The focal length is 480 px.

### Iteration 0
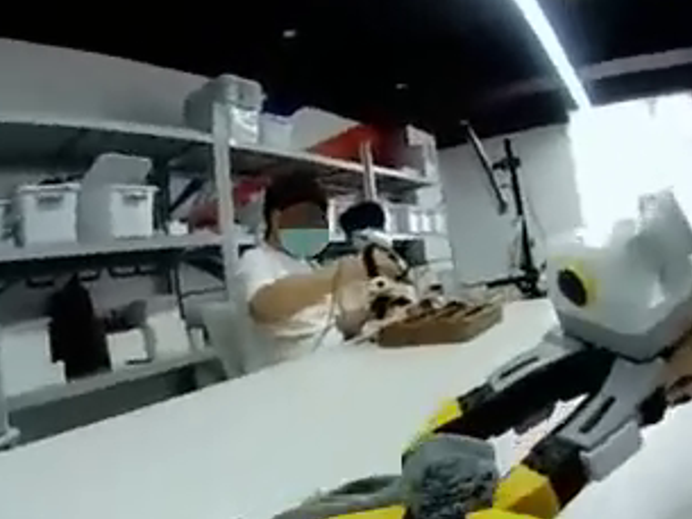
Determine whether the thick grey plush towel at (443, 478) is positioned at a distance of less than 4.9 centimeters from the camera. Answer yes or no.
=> No.

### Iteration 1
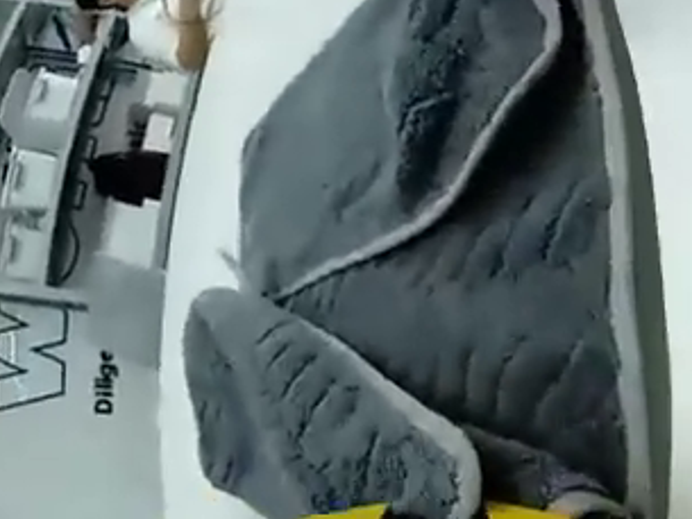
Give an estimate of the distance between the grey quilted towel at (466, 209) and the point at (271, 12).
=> 53.2 centimeters.
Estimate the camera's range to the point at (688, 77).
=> 9.6 centimeters.
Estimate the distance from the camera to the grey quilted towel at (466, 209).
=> 16.0 centimeters.
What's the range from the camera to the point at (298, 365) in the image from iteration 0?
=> 116.9 centimeters.
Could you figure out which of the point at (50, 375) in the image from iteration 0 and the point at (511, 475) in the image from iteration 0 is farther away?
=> The point at (50, 375) in the image from iteration 0.
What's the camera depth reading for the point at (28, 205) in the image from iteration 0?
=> 175.7 centimeters.
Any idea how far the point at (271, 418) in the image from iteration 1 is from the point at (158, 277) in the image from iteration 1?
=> 179.0 centimeters.
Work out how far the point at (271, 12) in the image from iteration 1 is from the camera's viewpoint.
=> 56.9 centimeters.
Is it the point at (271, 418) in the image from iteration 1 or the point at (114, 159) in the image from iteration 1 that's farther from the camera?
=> The point at (114, 159) in the image from iteration 1.
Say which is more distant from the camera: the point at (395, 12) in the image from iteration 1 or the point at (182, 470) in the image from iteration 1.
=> The point at (182, 470) in the image from iteration 1.
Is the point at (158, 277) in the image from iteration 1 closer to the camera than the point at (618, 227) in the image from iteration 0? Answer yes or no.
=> No.
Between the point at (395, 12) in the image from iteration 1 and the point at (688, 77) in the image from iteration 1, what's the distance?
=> 16.0 centimeters.
